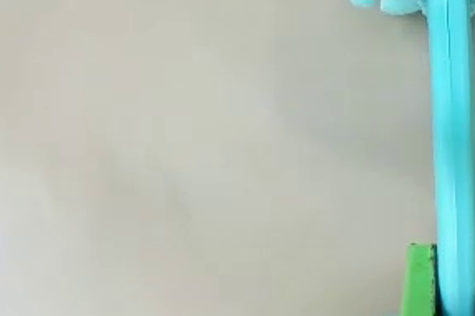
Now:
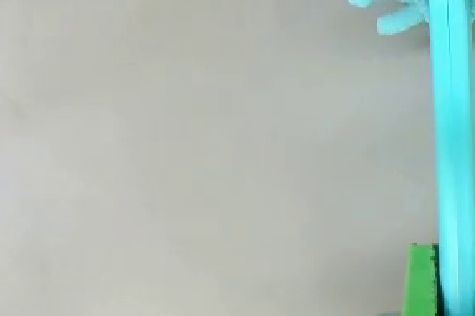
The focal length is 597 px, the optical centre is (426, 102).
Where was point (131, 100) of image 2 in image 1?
out of view
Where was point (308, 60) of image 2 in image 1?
out of view
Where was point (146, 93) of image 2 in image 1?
out of view
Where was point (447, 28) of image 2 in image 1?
moved
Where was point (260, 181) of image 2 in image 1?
out of view
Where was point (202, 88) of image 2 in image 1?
out of view
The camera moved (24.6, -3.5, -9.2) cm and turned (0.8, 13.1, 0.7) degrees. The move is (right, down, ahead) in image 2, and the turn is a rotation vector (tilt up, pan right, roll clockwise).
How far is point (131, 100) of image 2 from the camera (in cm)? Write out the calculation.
In image 1: out of view, so can't triangulate
Estimated depth ≈ 28.4 cm
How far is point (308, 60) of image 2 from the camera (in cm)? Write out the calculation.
In image 1: out of view, so can't triangulate
Estimated depth ≈ 27.2 cm
